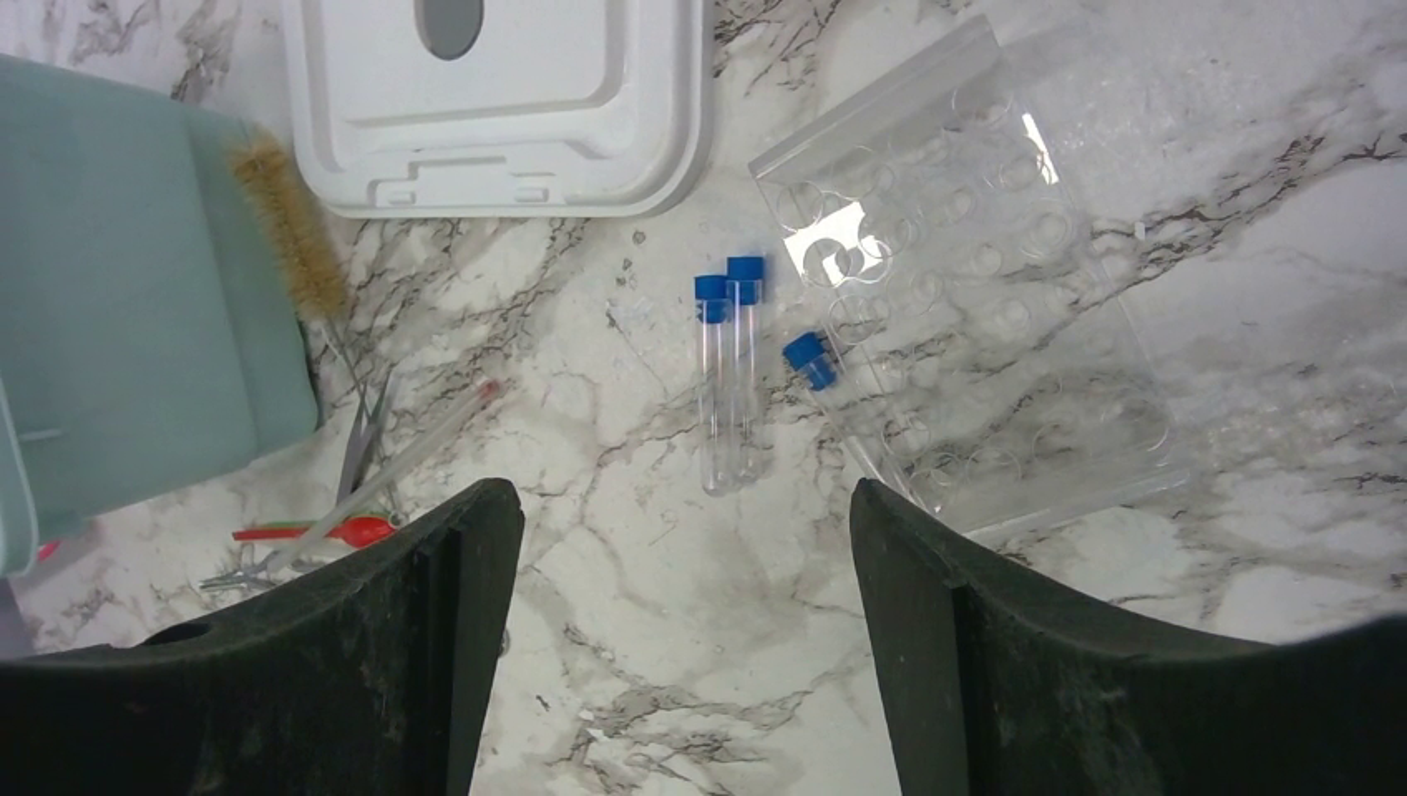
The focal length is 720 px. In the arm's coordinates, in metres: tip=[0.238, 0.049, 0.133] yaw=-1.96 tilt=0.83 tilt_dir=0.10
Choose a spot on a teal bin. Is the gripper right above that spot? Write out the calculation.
Teal bin: at (153, 360)
Going straight down, the gripper lands at: (853, 405)
Gap right in the picture ≈ -0.280 m
Gap up in the picture ≈ 0.015 m
Picture right, in the arm's axes = (cos(yaw), sin(yaw)) = (cos(-1.96), sin(-1.96)) = (-0.379, -0.925)
Picture up, in the arm's axes = (-sin(yaw), cos(yaw)) = (0.925, -0.379)
Move = gap right * picture right + gap up * picture up = -0.280 * (-0.379, -0.925) + 0.015 * (0.925, -0.379) = (0.120, 0.253) m
Target = tip + move = (0.238, 0.049) + (0.120, 0.253) = (0.358, 0.302) m
Distance to move = sqrt(0.120^2 + 0.253^2) = 0.280 m
Lined up (within 0.02 m)? 0.280 >= 0.02, so no
